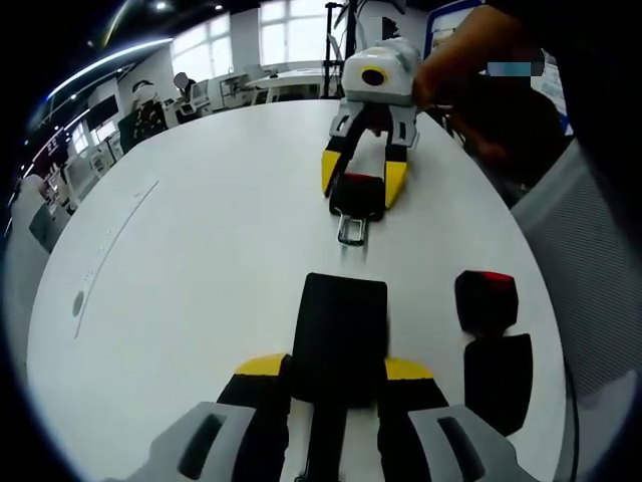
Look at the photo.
### depth from camera for pixel x=422, y=129
Approx. 37.0 cm.

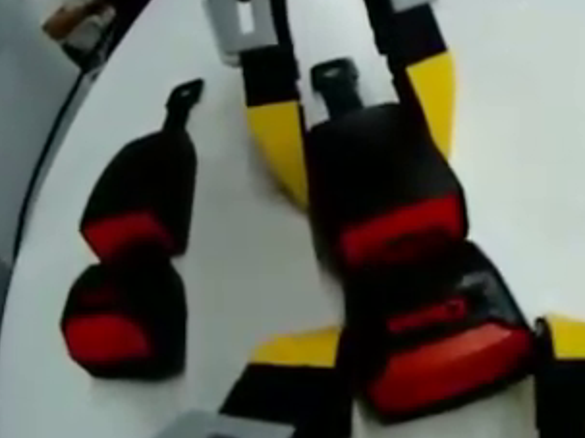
### depth from camera for pixel x=582, y=292
Approx. 11.8 cm.

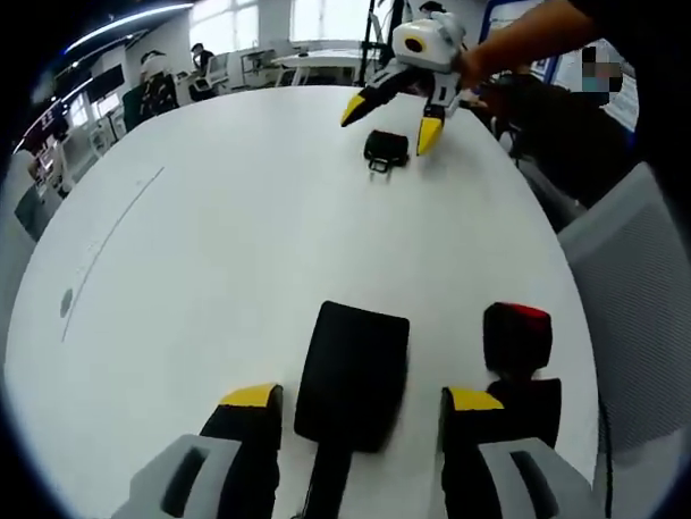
### depth from camera for pixel x=256, y=115
Approx. 37.6 cm.

